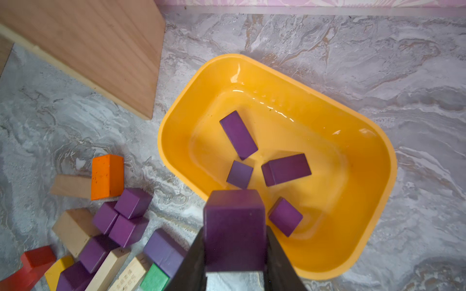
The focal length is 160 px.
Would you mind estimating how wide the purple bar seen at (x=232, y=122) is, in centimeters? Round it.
Approx. 3 cm.
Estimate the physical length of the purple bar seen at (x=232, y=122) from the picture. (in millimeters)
Approx. 63 mm.
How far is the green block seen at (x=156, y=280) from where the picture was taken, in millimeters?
Approx. 211 mm.
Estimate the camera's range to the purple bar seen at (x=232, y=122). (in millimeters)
Approx. 237 mm.
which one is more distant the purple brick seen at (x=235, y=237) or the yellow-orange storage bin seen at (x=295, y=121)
The yellow-orange storage bin.
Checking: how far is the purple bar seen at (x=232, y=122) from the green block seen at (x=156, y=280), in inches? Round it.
Approx. 9 in.
